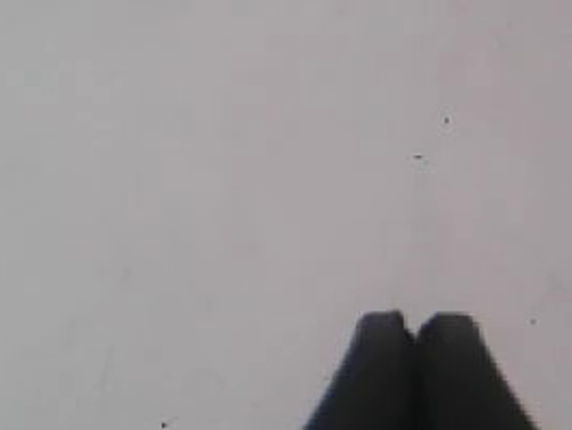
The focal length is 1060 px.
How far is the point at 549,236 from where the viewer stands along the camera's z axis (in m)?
0.282

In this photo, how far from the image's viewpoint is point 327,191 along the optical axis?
33.6 centimetres

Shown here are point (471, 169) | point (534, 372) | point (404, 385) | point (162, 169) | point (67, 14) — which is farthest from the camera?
point (67, 14)

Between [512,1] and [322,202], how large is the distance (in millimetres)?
95

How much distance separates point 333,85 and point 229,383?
11.2 cm

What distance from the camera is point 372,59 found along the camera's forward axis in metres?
0.365

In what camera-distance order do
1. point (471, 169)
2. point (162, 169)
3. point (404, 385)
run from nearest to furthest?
point (404, 385) → point (471, 169) → point (162, 169)

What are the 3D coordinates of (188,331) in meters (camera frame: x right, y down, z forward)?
(-0.029, 0.034, 0.329)

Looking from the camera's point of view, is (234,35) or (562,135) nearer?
(562,135)

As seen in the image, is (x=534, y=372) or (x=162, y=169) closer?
(x=534, y=372)

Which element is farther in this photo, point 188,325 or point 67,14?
point 67,14

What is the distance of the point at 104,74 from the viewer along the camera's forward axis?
44.1 cm

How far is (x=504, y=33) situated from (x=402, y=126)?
0.046m

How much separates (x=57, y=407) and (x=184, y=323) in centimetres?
4.5

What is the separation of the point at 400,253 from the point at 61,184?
157 millimetres

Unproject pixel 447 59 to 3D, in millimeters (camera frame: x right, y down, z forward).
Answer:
(53, -51, 346)

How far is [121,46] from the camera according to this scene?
449mm

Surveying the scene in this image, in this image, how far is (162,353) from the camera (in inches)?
12.96

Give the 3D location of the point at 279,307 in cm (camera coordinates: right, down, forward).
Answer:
(-0.2, 2.7, 31.6)

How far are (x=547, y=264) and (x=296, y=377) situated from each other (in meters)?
0.075

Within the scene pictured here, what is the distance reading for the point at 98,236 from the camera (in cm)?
37.9

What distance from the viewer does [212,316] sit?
12.92 inches

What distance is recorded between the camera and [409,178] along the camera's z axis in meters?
0.321
